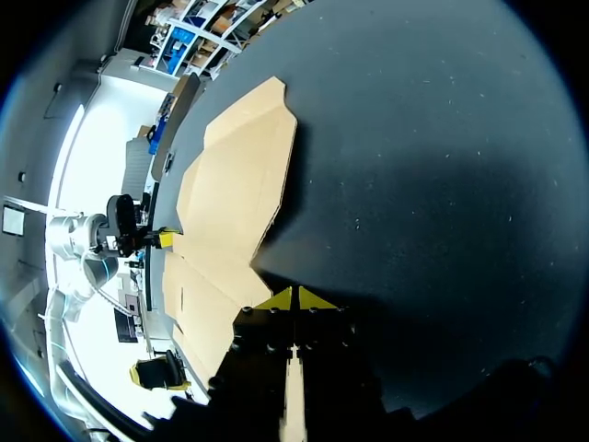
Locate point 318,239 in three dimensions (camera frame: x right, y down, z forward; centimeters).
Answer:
(1.2, 1.0, 10.6)

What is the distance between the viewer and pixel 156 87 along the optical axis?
6.791 ft

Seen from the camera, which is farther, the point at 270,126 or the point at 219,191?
the point at 219,191

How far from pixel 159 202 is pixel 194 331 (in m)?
0.556

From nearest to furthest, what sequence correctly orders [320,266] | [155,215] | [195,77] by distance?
[320,266]
[155,215]
[195,77]

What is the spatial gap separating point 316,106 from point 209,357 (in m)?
0.292

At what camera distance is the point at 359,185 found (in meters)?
0.094

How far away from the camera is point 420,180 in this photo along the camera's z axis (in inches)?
2.88

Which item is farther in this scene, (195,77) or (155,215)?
(195,77)

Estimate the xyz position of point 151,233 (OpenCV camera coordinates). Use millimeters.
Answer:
(-273, 23, 290)

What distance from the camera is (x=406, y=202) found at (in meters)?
0.077

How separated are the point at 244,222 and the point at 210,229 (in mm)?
69

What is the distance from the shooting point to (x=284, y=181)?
0.399 feet

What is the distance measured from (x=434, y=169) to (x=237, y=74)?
14.23 inches

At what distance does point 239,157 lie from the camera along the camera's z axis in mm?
179

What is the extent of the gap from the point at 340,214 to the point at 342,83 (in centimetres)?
9.5

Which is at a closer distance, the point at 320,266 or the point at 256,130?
the point at 320,266

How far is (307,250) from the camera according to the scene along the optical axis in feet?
0.362

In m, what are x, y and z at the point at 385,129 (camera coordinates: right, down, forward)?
(0.047, -0.049, 0.087)

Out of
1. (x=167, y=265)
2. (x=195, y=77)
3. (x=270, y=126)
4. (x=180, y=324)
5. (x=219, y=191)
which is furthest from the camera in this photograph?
(x=195, y=77)

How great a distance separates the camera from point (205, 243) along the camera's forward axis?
0.202 metres

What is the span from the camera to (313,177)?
0.116 metres

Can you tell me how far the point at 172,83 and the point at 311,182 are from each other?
3.861 metres
